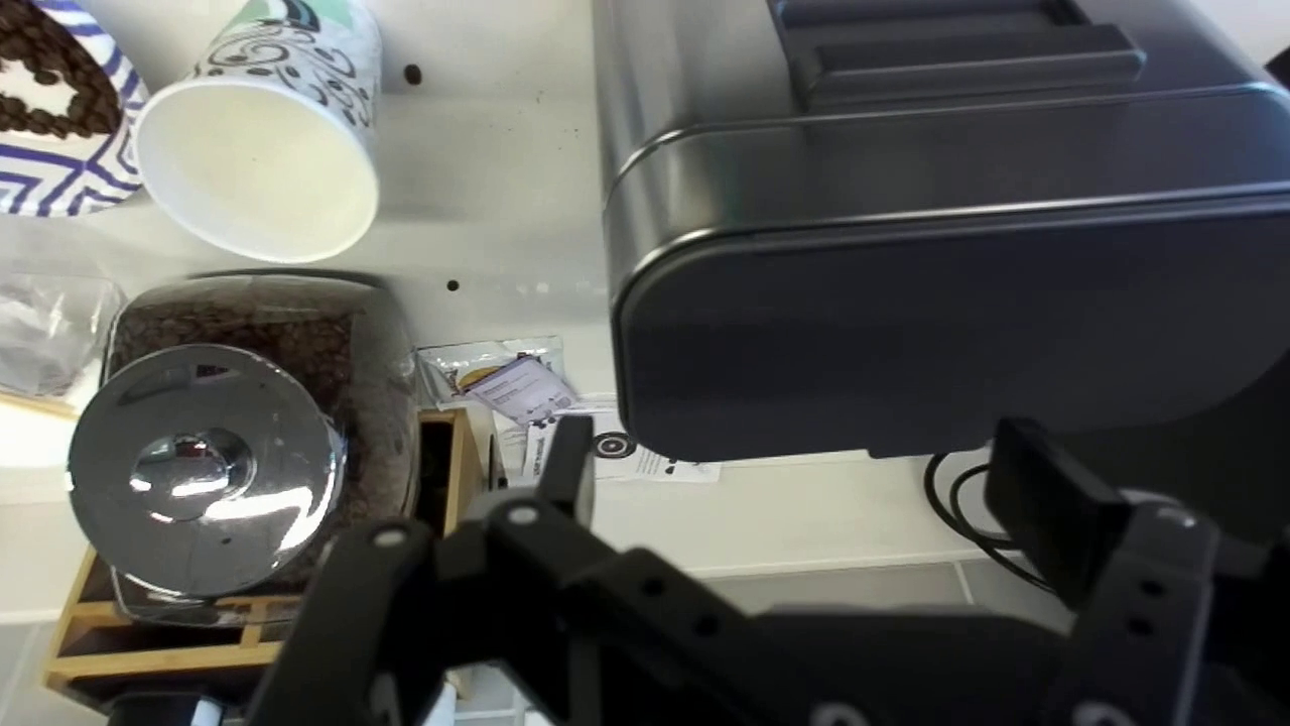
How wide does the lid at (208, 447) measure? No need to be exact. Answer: Around 5 inches
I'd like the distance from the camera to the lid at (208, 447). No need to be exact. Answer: Around 15 inches
